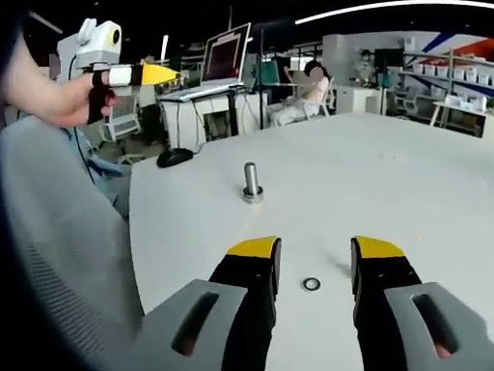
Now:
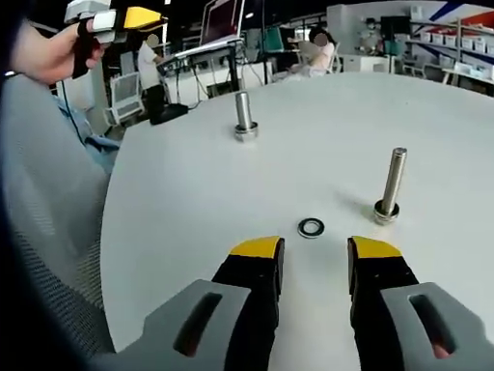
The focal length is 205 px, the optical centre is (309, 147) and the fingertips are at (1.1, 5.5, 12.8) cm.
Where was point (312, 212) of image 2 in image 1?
[312, 271]
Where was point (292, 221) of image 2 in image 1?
[297, 279]
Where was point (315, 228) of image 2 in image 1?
[314, 285]
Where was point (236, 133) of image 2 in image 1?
[244, 196]
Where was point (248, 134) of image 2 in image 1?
[255, 199]
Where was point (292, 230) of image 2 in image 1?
[297, 285]
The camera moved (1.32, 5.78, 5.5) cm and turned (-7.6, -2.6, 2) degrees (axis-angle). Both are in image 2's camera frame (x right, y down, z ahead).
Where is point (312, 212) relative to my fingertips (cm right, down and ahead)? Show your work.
Same point in image 1: (312, 271)
Lens distortion: too large to triangulate
Depth ≈ 15.0 cm
Right of the camera ≈ 0.3 cm
Down from the camera ≈ 4.9 cm
Offset = (right, down, depth) - fingertips = (0.3, 4.9, 15.0) - (1.1, 5.5, 12.8) = (-0.8, -0.6, 2.2) cm
Between the fingers? no
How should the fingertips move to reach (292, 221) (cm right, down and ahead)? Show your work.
Same point in image 1: (297, 279)
Lens distortion: too large to triangulate
Depth ≈ 14.2 cm
Right of the camera ≈ -1.2 cm
Down from the camera ≈ 5.4 cm
Offset = (right, down, depth) - fingertips = (-1.2, 5.4, 14.2) - (1.1, 5.5, 12.8) = (-2.3, -0.1, 1.4) cm
Between the fingers? maybe
